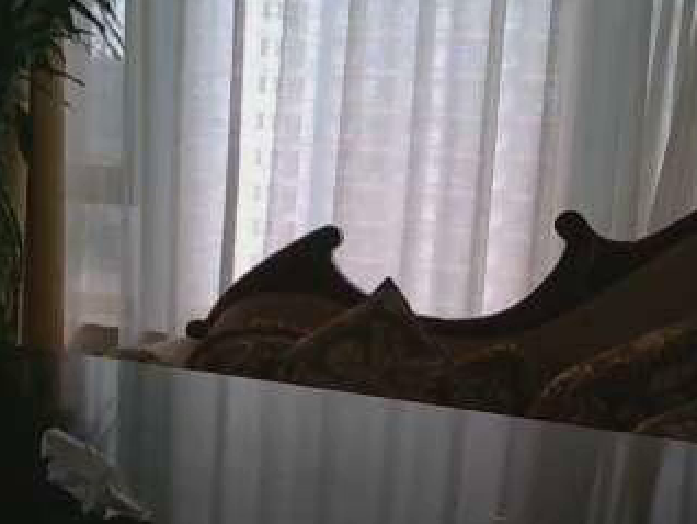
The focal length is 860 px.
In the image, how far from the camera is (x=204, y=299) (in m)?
2.773

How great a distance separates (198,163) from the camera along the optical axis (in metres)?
2.759

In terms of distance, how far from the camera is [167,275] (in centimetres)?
281.4

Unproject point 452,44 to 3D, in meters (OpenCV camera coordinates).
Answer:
(0.296, -0.605, 2.499)

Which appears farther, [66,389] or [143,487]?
[66,389]

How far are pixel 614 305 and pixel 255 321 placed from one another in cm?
77.0

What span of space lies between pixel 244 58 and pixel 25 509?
238.9 cm

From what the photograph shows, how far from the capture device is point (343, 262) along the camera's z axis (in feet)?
8.577

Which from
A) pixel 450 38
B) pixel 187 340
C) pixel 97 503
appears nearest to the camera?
pixel 97 503

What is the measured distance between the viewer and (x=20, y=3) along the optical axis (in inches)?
82.46

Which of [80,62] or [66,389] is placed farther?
[80,62]

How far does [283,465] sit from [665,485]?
0.783ft

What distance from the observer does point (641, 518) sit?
1.517 ft

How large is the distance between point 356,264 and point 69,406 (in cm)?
201.0

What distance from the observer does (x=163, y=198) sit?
9.206ft

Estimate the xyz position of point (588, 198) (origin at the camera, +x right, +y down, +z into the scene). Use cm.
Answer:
(66.3, -17.1, 238.1)

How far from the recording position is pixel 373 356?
64.13 inches

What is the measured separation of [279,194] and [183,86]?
461mm

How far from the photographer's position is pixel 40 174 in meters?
2.824

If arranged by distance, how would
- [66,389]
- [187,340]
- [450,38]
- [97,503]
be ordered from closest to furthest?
[97,503] → [66,389] → [187,340] → [450,38]

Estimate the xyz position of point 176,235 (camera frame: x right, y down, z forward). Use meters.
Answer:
(-0.550, -0.078, 2.798)

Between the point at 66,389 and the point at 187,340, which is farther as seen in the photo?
the point at 187,340

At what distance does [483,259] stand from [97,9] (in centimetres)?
130.8
